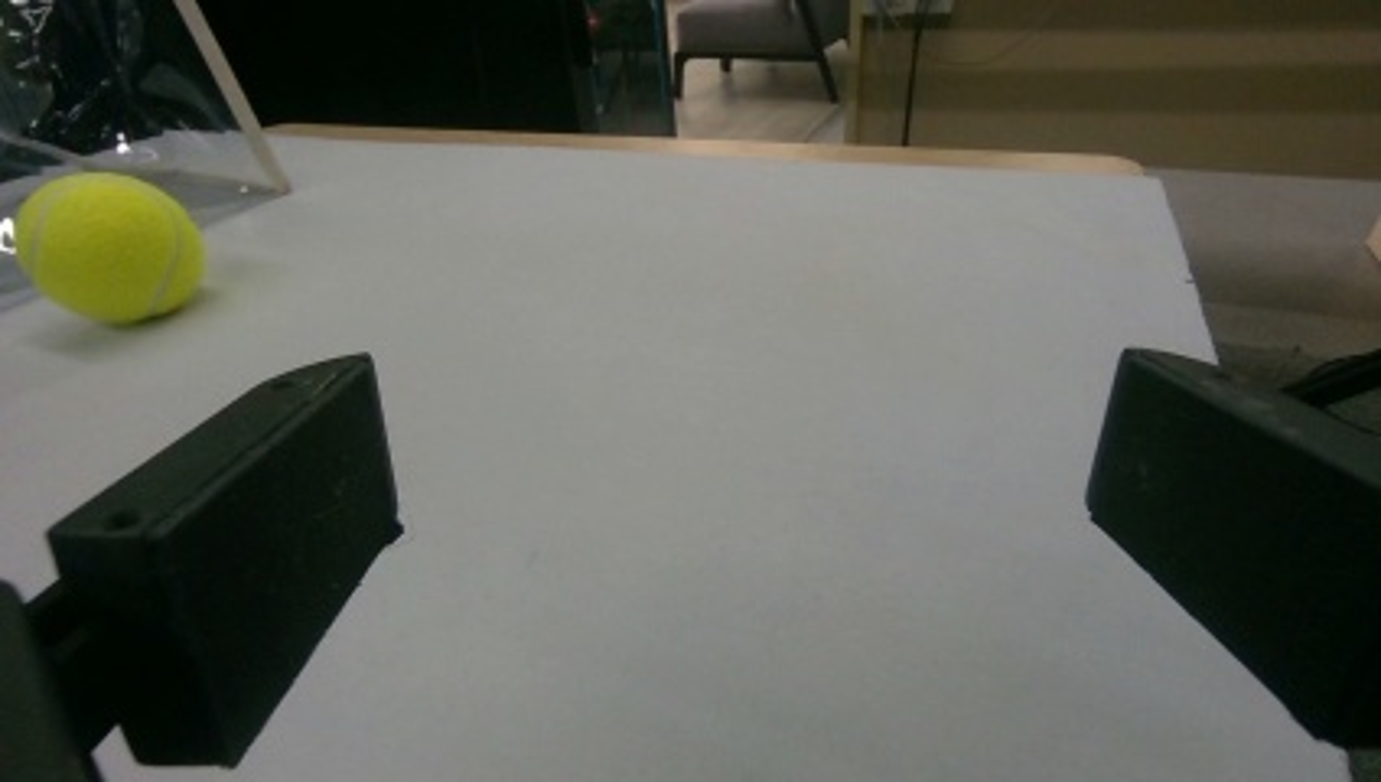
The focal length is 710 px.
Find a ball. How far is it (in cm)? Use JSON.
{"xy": [109, 246], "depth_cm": 29.9}
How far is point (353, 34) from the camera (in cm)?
137.4
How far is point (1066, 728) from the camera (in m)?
0.149
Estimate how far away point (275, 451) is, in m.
0.068
